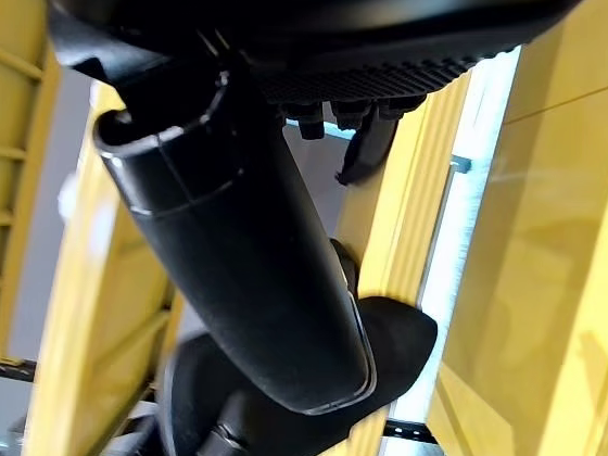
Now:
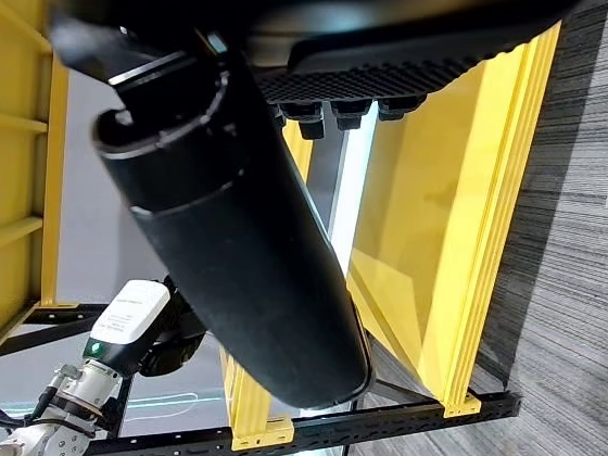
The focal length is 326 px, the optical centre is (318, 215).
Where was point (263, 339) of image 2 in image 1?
on the gripper
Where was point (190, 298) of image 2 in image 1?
on the gripper
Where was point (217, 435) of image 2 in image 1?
out of view
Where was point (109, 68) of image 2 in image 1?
on the gripper
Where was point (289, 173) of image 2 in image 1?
on the gripper
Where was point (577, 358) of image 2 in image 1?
out of view
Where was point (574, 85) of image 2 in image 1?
out of view
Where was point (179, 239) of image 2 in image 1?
on the gripper
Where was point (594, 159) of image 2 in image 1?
out of view
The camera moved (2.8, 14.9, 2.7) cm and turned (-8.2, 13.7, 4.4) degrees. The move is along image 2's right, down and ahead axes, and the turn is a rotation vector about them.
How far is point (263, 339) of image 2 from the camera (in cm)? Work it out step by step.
Same point in image 1: it moves with the camera, so can't triangulate
Estimated depth ≈ 8.0 cm
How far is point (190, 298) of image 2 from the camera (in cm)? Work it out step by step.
Same point in image 1: it moves with the camera, so can't triangulate
Estimated depth ≈ 7.6 cm
